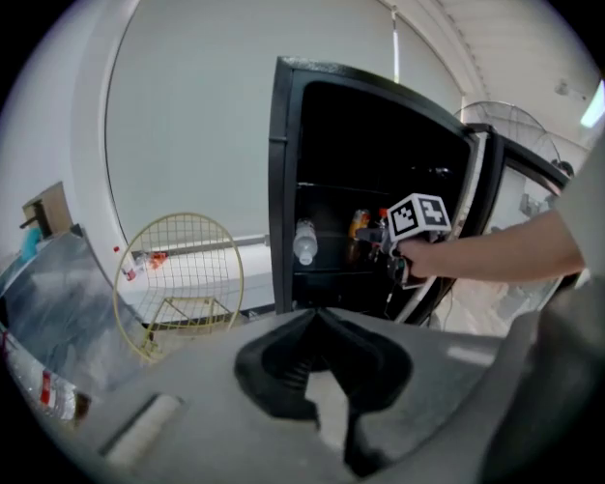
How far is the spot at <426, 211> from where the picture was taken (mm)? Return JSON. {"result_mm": 186}
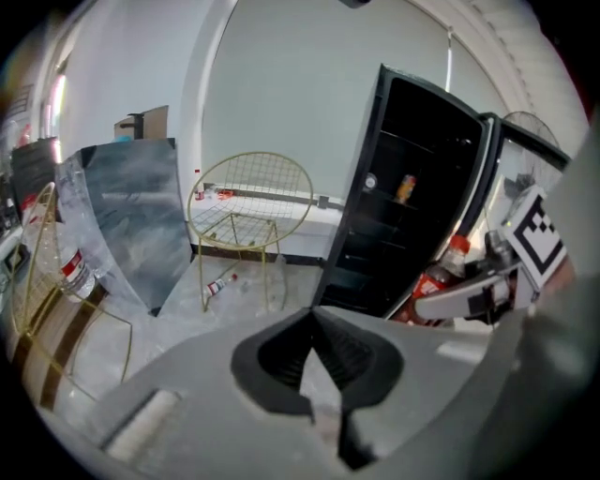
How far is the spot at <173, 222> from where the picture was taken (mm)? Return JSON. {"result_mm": 626}
